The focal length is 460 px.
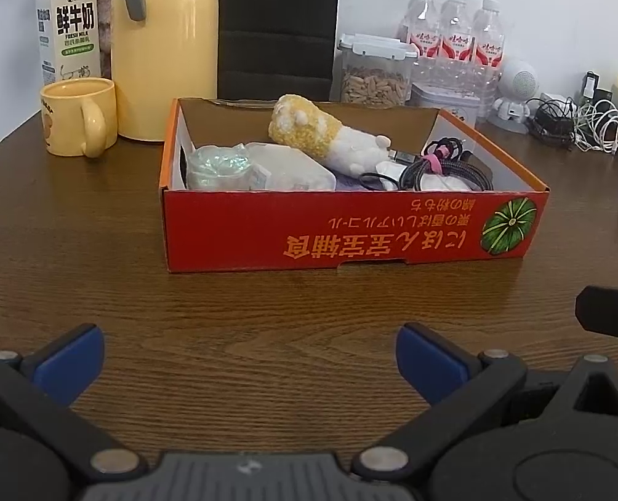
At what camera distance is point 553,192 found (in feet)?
1.823

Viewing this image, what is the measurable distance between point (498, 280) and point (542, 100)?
564 mm

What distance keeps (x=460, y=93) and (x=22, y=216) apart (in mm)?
644

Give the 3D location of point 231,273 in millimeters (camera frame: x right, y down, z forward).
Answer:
(-58, 18, 342)

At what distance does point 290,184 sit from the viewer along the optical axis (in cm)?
39.4

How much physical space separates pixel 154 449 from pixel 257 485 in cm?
18.6

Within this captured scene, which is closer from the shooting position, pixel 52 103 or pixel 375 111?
pixel 52 103

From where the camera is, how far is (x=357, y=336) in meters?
0.302

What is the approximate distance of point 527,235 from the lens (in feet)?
1.282

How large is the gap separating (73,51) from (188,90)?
0.636 feet

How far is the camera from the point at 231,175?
0.382m

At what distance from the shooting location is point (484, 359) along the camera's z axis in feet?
0.342

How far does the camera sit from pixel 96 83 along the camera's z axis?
1.685 feet

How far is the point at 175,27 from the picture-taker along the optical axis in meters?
0.469

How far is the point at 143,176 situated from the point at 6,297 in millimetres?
217

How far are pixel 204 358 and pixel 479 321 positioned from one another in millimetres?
199

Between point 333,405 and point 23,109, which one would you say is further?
point 23,109

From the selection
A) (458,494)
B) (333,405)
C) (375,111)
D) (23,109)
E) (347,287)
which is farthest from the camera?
(23,109)

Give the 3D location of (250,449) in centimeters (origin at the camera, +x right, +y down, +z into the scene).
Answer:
(-2.8, 10.4, 22.2)

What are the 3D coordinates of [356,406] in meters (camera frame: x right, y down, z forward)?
(0.029, 0.090, 0.254)

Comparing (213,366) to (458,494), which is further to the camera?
(213,366)

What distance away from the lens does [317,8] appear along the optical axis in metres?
0.592

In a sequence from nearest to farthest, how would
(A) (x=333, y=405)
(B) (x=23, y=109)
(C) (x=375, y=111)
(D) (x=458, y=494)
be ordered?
1. (D) (x=458, y=494)
2. (A) (x=333, y=405)
3. (C) (x=375, y=111)
4. (B) (x=23, y=109)
